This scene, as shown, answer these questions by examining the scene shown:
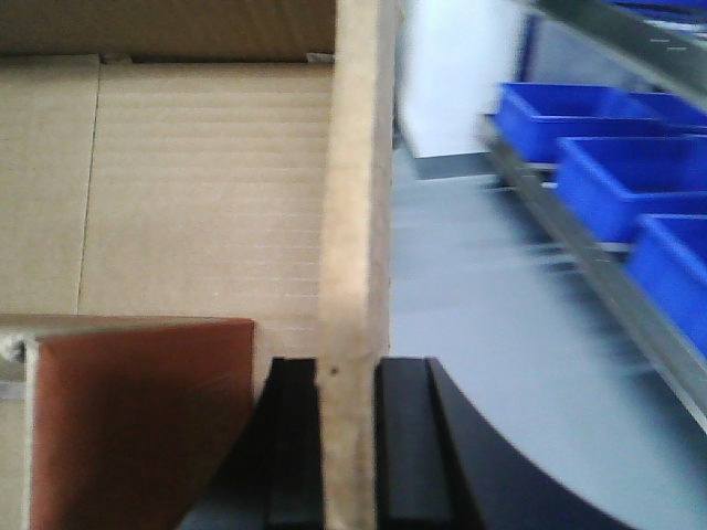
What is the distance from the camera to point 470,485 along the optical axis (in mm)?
68

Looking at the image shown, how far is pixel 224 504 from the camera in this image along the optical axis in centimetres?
7.0

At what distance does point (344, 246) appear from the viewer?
0.293 feet

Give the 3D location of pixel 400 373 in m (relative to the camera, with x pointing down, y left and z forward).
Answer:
(0.022, -0.008, 0.098)

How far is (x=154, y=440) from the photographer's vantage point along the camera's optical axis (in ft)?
0.61

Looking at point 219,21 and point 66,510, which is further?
point 219,21

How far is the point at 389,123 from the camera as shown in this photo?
0.475 feet

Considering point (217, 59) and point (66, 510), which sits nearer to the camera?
point (66, 510)

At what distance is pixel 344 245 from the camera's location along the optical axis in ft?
0.29

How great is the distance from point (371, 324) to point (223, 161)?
20.4 centimetres

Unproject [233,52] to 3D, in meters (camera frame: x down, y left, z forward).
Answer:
(-0.100, 0.061, 0.277)

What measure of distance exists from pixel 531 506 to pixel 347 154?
0.06 meters

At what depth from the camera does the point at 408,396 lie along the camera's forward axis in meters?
0.09

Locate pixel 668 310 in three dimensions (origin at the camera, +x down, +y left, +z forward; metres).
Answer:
(0.116, -0.593, 1.037)

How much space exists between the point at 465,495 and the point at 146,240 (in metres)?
0.25

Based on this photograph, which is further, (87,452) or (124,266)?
(124,266)

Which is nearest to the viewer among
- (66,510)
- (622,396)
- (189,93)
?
(66,510)

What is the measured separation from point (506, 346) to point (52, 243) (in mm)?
951

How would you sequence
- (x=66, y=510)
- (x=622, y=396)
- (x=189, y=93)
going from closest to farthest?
(x=66, y=510) < (x=189, y=93) < (x=622, y=396)

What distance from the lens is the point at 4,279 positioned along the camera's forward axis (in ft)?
0.94

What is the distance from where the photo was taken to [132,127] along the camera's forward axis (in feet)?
0.91

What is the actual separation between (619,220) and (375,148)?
1087 mm
